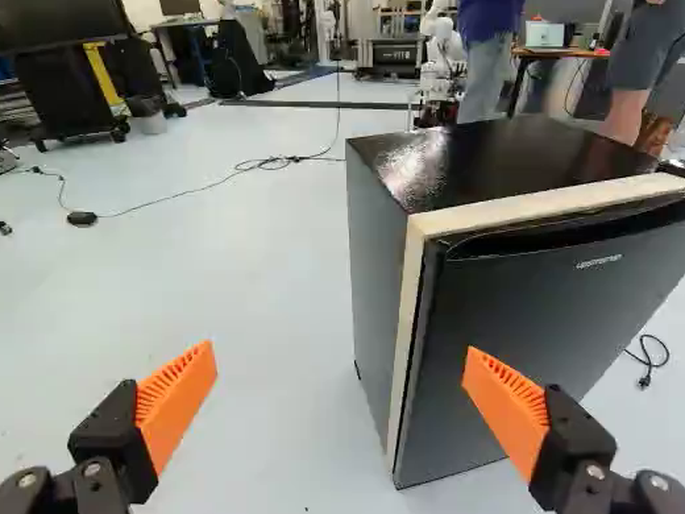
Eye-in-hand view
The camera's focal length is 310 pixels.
1. Tell me the distance between the door at (542, 351) and the spot at (136, 210). [metres] Leave out the unit.
2.56
2. Tell me the distance between the spot at (340, 170) and the spot at (40, 460). [metres] Leave out the unit.
2.41
3. Tell me the distance between the spot at (495, 157) and the spot at (162, 220). [metres] Leave out the unit.
2.15
